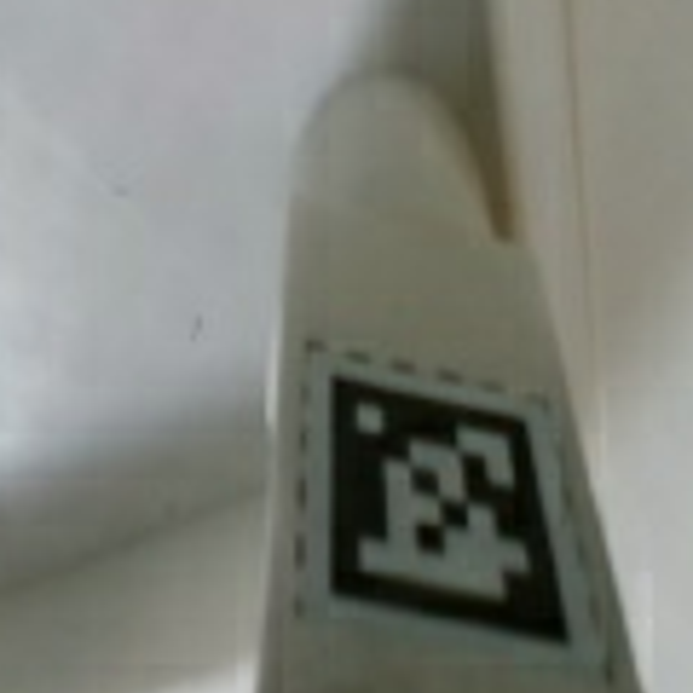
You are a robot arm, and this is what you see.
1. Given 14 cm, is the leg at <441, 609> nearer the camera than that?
yes
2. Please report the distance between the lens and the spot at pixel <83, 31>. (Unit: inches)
About 5.1 in.
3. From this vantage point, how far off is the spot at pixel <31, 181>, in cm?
Looks like 13.6 cm.
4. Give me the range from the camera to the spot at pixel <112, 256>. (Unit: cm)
Somewhere near 14.0 cm.
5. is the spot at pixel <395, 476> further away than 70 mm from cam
yes
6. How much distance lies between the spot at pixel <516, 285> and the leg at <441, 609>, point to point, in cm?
3.7 cm or so.
